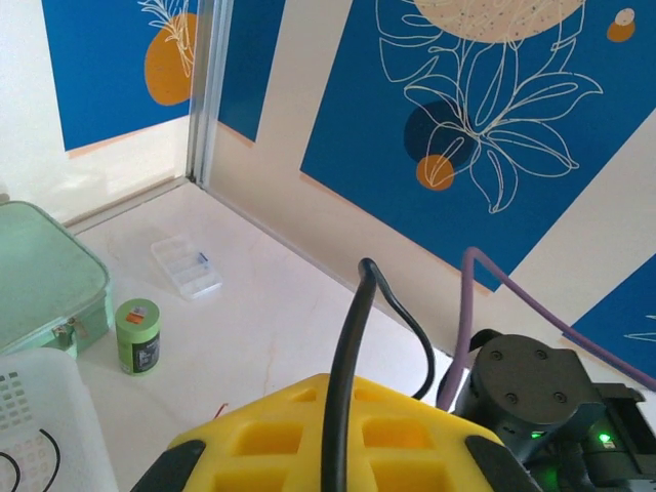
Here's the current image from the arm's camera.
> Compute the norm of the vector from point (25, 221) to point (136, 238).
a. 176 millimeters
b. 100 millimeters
a.
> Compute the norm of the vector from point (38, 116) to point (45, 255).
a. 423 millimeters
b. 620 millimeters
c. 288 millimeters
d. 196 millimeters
d.
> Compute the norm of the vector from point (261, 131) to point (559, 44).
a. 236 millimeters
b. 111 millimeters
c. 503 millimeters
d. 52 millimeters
c.
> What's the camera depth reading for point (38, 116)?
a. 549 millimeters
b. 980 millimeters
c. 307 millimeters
a.
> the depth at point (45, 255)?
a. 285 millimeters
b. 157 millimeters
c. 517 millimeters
c.
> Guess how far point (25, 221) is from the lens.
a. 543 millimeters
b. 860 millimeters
a.
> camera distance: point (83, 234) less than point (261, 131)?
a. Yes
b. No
a.
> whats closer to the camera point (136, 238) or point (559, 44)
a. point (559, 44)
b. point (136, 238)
a.
